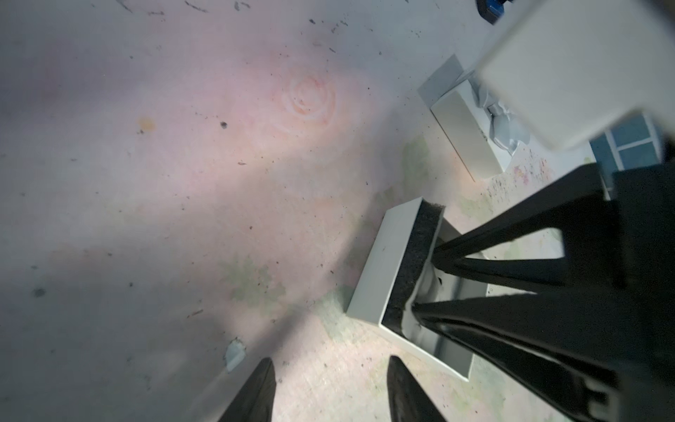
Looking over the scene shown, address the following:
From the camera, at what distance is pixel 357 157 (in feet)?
0.495

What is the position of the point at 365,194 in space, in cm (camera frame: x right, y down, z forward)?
(2.2, -1.8, 15.0)

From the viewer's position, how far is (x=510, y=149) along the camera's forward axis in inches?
7.70

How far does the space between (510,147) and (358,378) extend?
0.667ft

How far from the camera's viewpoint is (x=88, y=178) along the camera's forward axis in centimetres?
9.1

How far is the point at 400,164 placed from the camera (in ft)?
0.553

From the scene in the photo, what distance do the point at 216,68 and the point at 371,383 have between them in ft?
0.585

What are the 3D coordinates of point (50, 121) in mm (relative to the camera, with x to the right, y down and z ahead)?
(-104, -37, 88)

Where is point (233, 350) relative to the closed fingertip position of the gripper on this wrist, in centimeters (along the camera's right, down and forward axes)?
(-4.3, 0.1, 1.1)

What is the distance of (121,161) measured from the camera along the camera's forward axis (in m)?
0.096

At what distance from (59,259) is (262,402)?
0.087 m

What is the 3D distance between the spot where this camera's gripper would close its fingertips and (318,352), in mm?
31

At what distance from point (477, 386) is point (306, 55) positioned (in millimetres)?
248

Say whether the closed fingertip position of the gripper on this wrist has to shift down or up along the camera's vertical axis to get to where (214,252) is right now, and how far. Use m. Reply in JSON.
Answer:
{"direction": "up", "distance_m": 0.039}

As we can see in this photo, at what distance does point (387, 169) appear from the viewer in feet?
0.532

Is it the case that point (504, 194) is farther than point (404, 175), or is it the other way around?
point (504, 194)

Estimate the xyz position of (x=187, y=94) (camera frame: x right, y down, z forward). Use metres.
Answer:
(-0.067, -0.058, 0.111)

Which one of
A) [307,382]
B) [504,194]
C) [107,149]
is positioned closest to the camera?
[107,149]

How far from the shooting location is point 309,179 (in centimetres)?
13.4

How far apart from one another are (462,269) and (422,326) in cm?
3.9

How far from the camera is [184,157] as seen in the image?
0.107 meters

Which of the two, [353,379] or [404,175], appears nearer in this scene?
[353,379]

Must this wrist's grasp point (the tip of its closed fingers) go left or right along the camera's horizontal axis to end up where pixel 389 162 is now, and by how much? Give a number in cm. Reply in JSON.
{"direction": "right", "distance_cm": 4.1}

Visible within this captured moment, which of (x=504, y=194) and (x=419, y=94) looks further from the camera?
(x=504, y=194)

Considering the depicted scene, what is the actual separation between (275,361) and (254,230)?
5.9 centimetres

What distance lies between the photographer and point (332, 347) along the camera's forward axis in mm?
127

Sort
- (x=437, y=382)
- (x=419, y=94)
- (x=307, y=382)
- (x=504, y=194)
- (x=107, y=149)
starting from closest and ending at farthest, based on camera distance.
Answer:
(x=107, y=149)
(x=307, y=382)
(x=437, y=382)
(x=419, y=94)
(x=504, y=194)
